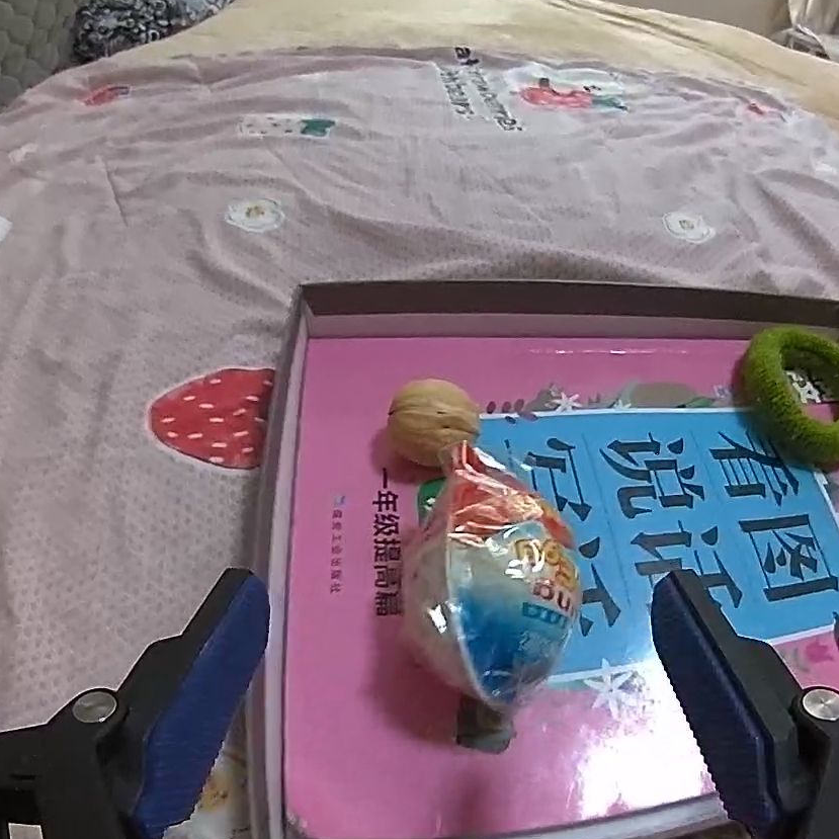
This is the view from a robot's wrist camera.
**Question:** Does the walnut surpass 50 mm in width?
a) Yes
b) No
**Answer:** b)

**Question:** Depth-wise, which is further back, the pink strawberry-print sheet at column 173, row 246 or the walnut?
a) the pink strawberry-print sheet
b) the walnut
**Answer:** a)

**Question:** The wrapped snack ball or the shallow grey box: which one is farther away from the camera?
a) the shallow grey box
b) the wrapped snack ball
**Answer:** a)

